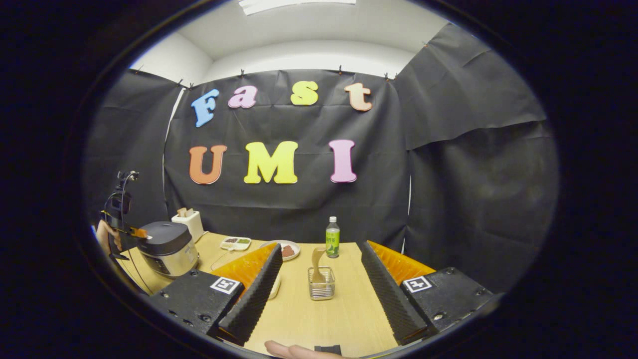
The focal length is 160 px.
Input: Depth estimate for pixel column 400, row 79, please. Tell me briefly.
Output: 86.2 cm, roughly.
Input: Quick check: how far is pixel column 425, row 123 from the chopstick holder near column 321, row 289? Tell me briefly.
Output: That's roughly 104.9 cm.
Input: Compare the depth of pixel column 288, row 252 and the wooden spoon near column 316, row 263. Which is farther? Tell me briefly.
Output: Pixel column 288, row 252 is the more distant one.
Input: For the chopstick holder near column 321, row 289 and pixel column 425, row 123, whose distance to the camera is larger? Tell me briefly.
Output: Probably pixel column 425, row 123.
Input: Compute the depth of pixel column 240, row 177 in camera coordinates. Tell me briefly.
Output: Around 96.2 cm.
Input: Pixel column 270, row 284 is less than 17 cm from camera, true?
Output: Yep
